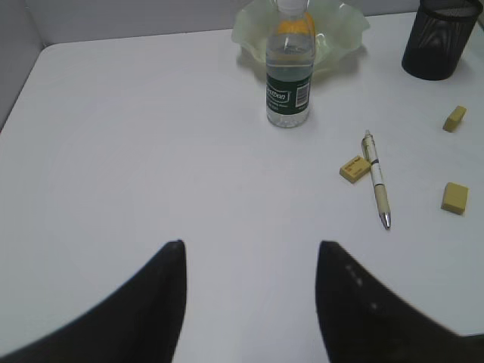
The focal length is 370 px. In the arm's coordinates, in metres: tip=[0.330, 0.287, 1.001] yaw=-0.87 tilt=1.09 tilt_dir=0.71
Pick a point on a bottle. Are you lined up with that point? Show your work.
Bottle: pixel (290, 52)
Where the gripper would land, going straight down: below the picture
Error right in the picture: about 0.048 m
Error up in the picture: about 0.332 m
Picture right, in the arm's axes = (cos(yaw), sin(yaw)) = (cos(-0.87), sin(-0.87)) = (0.645, -0.764)
Picture up, in the arm's axes = (-sin(yaw), cos(yaw)) = (0.764, 0.645)
Move = error right * picture right + error up * picture up = 0.048 * (0.645, -0.764) + 0.332 * (0.764, 0.645) = (0.285, 0.177) m
Target = tip + move = (0.330, 0.287) + (0.285, 0.177) = (0.615, 0.464) m
Distance to move = sqrt(0.285^2 + 0.177^2) = 0.335 m
Lined up (within 0.02 m)? 0.335 >= 0.02, so no
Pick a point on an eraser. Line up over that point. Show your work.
Eraser: pixel (357, 166)
Where the gripper would land, going straight down: below the picture
Error right in the picture: about 0.129 m
Error up in the picture: about 0.241 m
Picture right, in the arm's axes = (cos(yaw), sin(yaw)) = (cos(-0.87), sin(-0.87)) = (0.645, -0.764)
Picture up, in the arm's axes = (-sin(yaw), cos(yaw)) = (0.764, 0.645)
Move = error right * picture right + error up * picture up = 0.129 * (0.645, -0.764) + 0.241 * (0.764, 0.645) = (0.267, 0.057) m
Target = tip + move = (0.330, 0.287) + (0.267, 0.057) = (0.597, 0.344) m
Distance to move = sqrt(0.267^2 + 0.057^2) = 0.273 m
Lined up before moving (within 0.02 m)? 0.273 >= 0.02, so no
